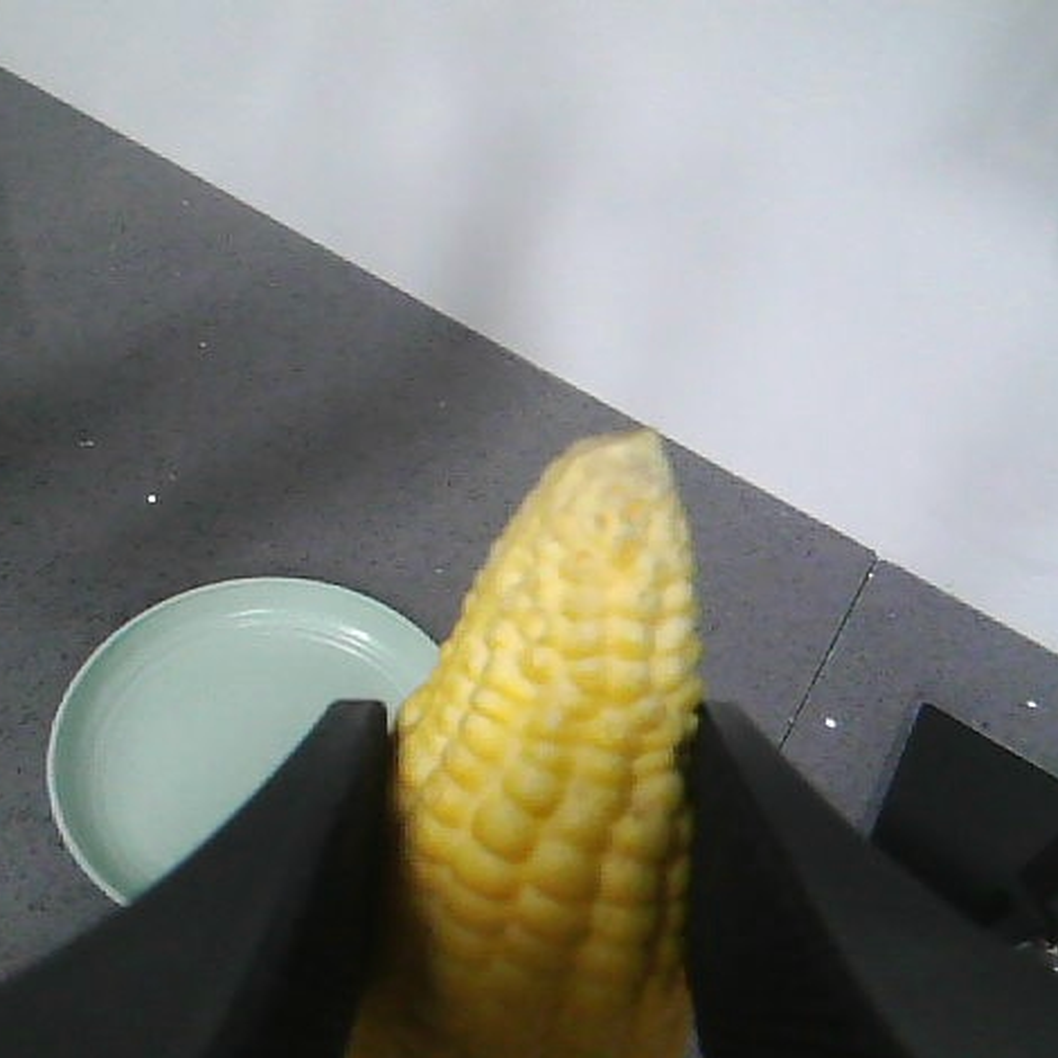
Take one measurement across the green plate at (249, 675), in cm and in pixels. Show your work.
Real span ≈ 18.6 cm
Edge pixels: (51, 816), (363, 595)
Span in the image = sqrt((363 - 51)^2 + (816 - 595)^2) = 382 px
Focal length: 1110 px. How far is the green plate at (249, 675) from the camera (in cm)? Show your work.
Depth = focal length * real span / span in the image = 1110 * 18.6 / 382 = 54.0 cm
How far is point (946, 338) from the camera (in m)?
0.66
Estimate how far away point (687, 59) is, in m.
0.65
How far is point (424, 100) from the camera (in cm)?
75.0
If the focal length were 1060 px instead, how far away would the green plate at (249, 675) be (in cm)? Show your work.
Depth = focal length * real span / span in the image = 1060 * 18.6 / 382 = 51.6 cm
